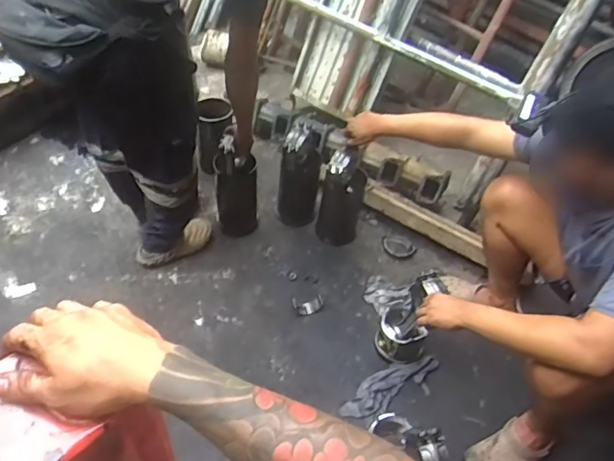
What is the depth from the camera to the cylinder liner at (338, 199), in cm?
181.4
